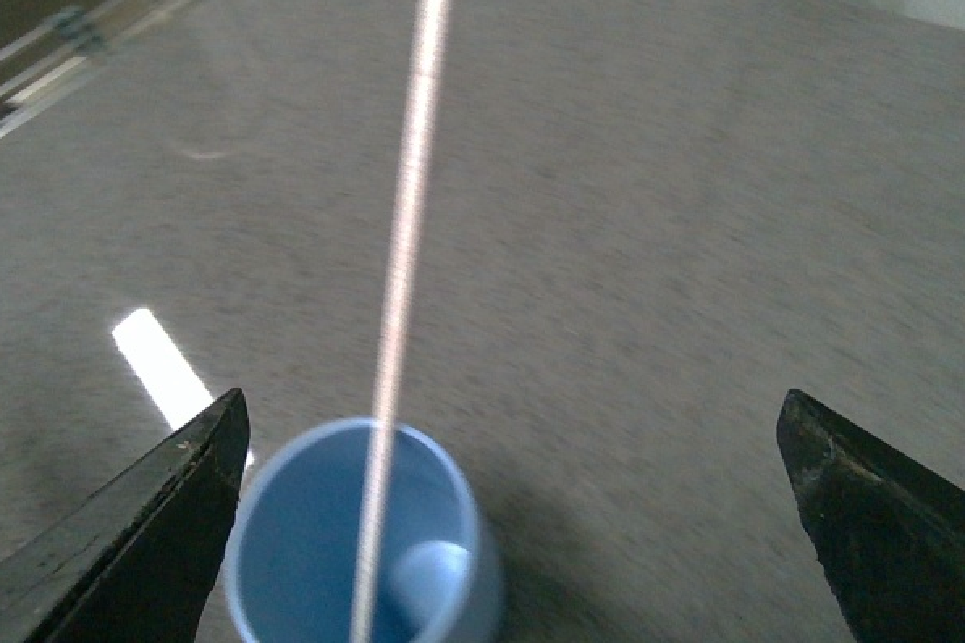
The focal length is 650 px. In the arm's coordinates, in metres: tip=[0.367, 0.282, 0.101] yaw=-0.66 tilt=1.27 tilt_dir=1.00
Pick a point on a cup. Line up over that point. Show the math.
Cup: pixel (304, 545)
Going straight down, the gripper lands: below the image
Offset right in the image ≈ -0.094 m
Offset up in the image ≈ 0.027 m
Image right, in the arm's axes = (cos(yaw), sin(yaw)) = (cos(-0.66), sin(-0.66)) = (0.790, -0.613)
Image up, in the arm's axes = (-sin(yaw), cos(yaw)) = (0.613, 0.790)
Move = offset right * image right + offset up * image up = -0.094 * (0.790, -0.613) + 0.027 * (0.613, 0.790) = (-0.058, 0.079) m
Goal = tip + move = (0.367, 0.282) + (-0.058, 0.079) = (0.309, 0.361) m
Distance to move = sqrt((-0.058)^2 + 0.079^2) = 0.098 m
Lined up before moving (within 0.02 m)? 0.098 >= 0.02, so no
